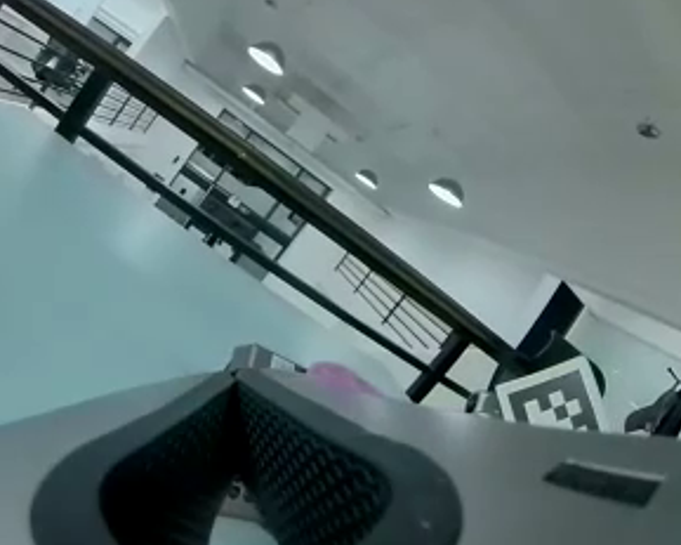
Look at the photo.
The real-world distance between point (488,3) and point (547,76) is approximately 2.9 ft.
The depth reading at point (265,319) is 2.3 ft.
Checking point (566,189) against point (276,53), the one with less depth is point (276,53).
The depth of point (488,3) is 8.6 ft.
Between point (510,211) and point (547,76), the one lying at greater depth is point (510,211).
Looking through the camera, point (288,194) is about 3.1 ft away.
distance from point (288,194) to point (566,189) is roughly 14.6 ft
